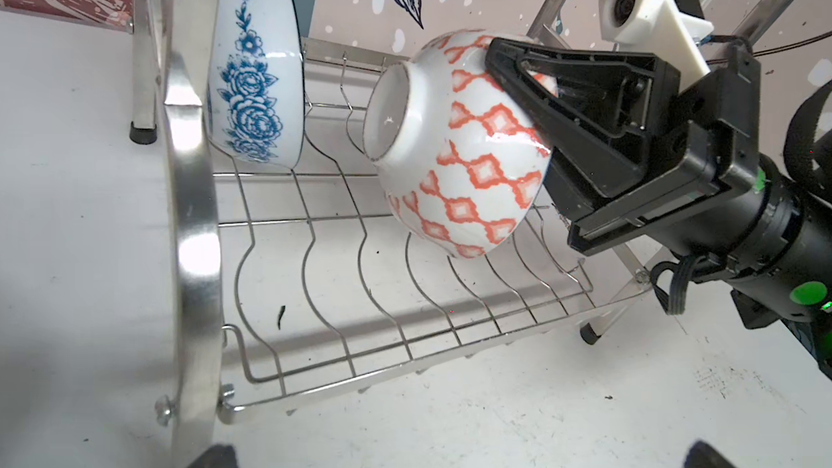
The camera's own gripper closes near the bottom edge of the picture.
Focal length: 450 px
Input: How much should the hand move in the plane normal to the approach direction to point right at the blue-floral bowl located at <249, 91>, in centimeters? Reply in plain English.
Output: Needs 10.1 cm to the left and 3.3 cm up to point at the blue-floral bowl located at <249, 91>.
Input: Determine the axial distance between the fingertips and the blue-floral bowl located at <249, 91>. Use centimeters. Tell me briefly.
Output: About 16.7 cm, forward only.
